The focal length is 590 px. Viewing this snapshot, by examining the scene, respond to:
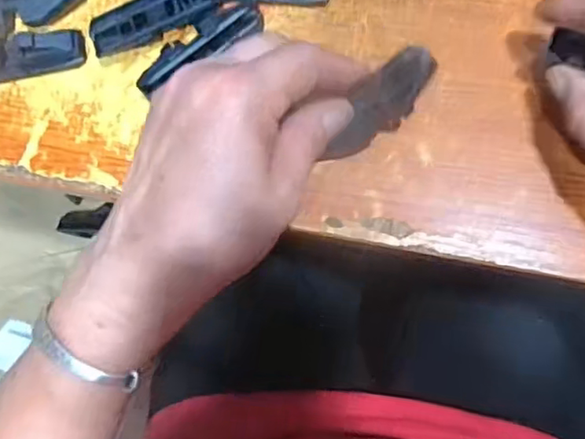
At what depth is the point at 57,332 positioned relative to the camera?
23.3 cm

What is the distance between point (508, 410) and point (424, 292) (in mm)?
114

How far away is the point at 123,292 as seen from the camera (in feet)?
0.730

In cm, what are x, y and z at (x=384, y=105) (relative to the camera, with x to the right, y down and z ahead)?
(4.3, -5.3, 27.4)

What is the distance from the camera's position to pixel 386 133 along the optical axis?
0.300 m

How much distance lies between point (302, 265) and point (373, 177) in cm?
22.0

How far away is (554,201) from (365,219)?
0.093 m

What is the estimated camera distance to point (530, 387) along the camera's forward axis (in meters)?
0.466

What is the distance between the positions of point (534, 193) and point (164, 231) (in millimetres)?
180

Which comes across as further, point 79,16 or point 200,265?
point 79,16

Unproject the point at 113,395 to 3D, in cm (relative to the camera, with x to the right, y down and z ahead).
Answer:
(-7.2, 7.1, 24.8)

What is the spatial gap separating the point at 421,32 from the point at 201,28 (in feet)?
0.376

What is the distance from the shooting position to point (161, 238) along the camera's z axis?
0.714 ft

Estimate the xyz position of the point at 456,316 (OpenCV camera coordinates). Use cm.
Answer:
(13.8, 8.1, 49.3)

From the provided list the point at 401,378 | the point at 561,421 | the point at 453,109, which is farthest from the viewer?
the point at 401,378

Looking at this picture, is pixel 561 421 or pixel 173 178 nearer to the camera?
pixel 173 178

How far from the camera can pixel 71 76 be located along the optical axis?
326 millimetres

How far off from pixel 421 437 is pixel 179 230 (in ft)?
0.903

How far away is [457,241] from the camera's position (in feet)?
0.950

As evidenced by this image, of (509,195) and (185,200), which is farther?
(509,195)

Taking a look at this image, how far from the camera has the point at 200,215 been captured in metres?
0.218

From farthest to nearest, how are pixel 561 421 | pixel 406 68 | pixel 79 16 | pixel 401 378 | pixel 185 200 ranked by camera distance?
1. pixel 401 378
2. pixel 561 421
3. pixel 79 16
4. pixel 406 68
5. pixel 185 200

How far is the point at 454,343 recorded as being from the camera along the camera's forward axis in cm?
49.4
